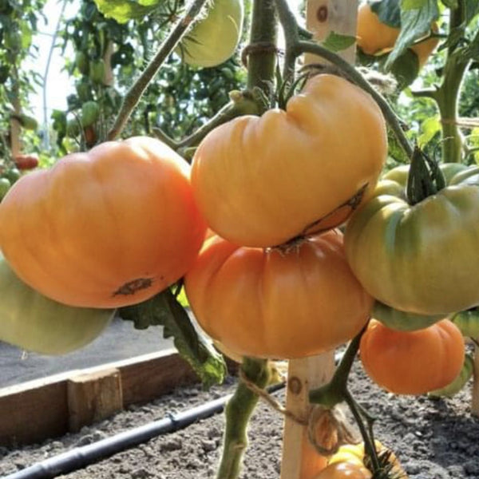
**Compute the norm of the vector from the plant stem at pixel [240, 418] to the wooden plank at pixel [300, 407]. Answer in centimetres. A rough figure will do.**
16

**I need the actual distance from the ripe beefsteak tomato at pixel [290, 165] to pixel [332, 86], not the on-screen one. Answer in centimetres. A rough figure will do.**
5

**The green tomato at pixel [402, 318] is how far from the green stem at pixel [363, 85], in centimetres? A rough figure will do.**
14

